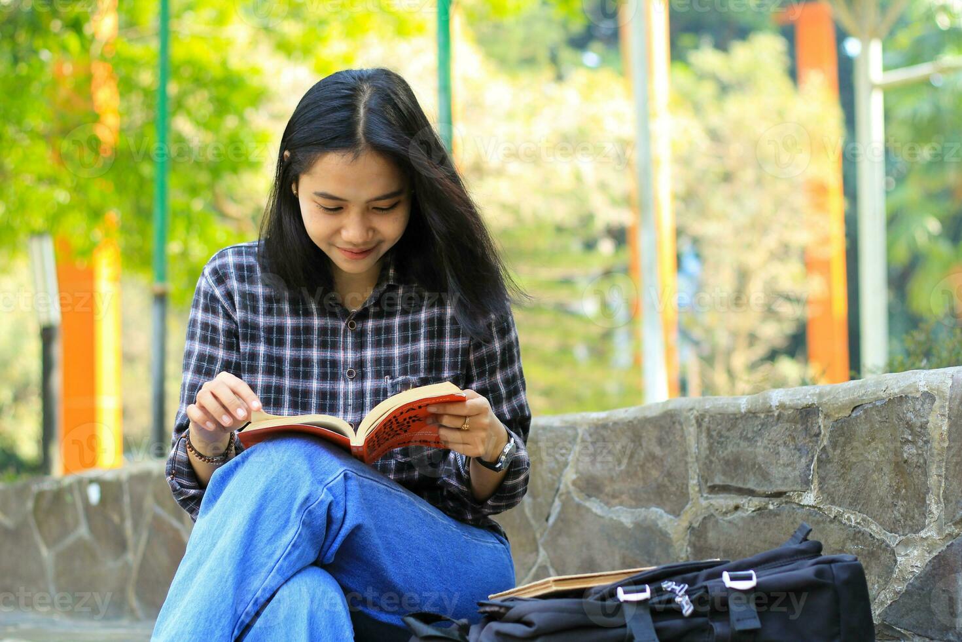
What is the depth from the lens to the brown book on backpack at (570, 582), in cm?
327.4
